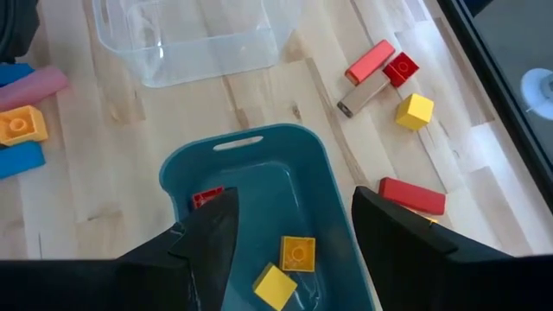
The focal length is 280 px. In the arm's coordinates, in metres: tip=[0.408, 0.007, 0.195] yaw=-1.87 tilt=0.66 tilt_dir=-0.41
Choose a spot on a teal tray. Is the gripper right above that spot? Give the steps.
Teal tray: pixel (246, 147)
Where the gripper would land: (268, 226)
Offset right in the picture: about -0.025 m
Offset up in the picture: about 0.072 m
Picture right, in the arm's axes = (cos(yaw), sin(yaw)) = (cos(-1.87), sin(-1.87)) = (-0.295, -0.956)
Picture up, in the arm's axes = (-sin(yaw), cos(yaw)) = (0.956, -0.295)
Move = offset right * picture right + offset up * picture up = -0.025 * (-0.295, -0.956) + 0.072 * (0.956, -0.295) = (0.076, 0.003) m
Target = tip + move = (0.408, 0.007) + (0.076, 0.003) = (0.484, 0.010) m
Length of the move = sqrt(0.076^2 + 0.003^2) = 0.076 m
Lined up (within 0.02 m)? 0.076 >= 0.02, so no
